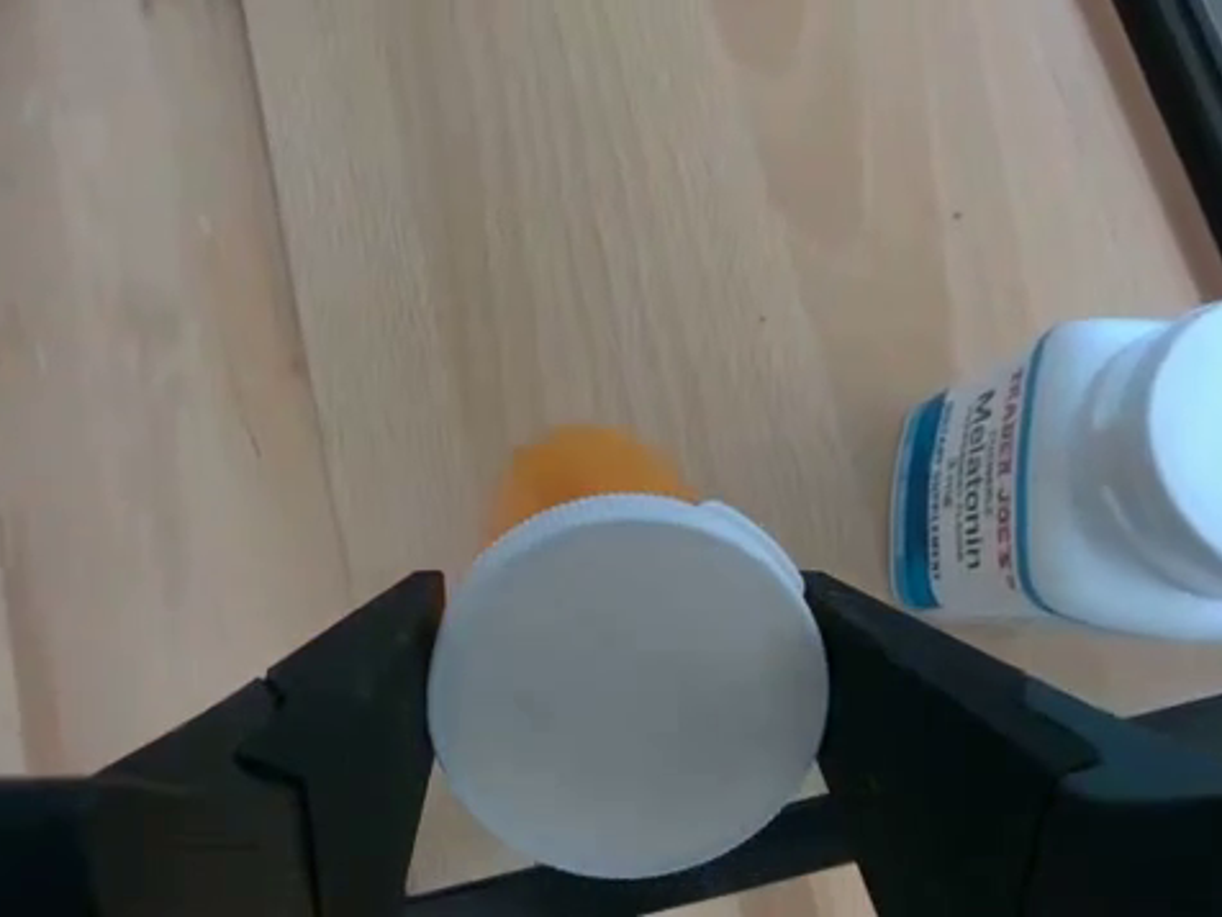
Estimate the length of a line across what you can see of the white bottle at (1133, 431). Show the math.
True size ≈ 4.9 cm
Edge pixels: (1133, 319), (1133, 633)
Size in the image = 633 - 319 = 314 px
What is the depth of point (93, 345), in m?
0.347
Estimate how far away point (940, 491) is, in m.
0.164
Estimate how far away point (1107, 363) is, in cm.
12.5
